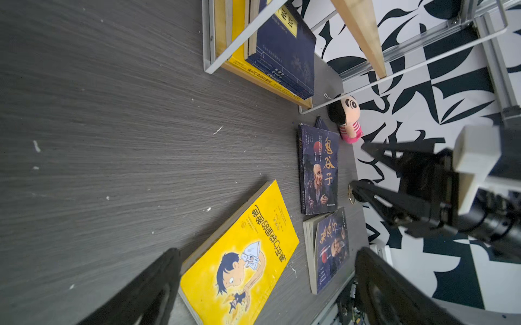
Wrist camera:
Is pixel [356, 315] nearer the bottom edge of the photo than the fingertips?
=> yes
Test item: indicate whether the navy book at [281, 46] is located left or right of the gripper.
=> right
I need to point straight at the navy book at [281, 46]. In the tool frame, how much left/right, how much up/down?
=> 0.030 m to the right, 0.105 m up
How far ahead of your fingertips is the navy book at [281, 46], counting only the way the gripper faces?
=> 0.317 m
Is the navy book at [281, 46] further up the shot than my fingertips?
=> yes
